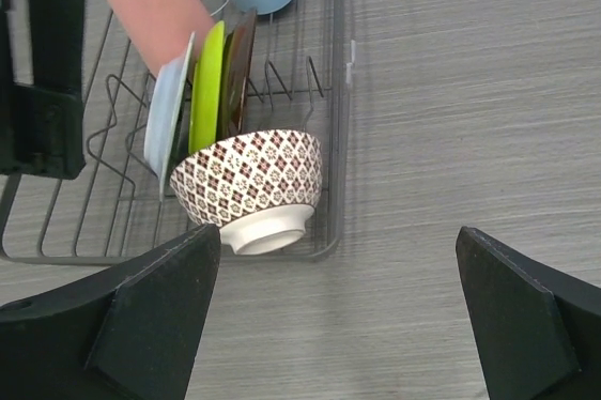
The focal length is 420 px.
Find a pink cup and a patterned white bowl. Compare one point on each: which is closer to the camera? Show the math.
Pink cup: pixel (157, 9), depth ≈ 35.5 cm
Patterned white bowl: pixel (252, 185), depth ≈ 27.2 cm
Compare the depths: 27.2 < 35.5
Closer to the camera: patterned white bowl
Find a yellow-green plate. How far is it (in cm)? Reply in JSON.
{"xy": [207, 70], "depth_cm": 29.7}
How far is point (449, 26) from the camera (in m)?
0.45
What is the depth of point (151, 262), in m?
0.10
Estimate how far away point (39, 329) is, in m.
0.06
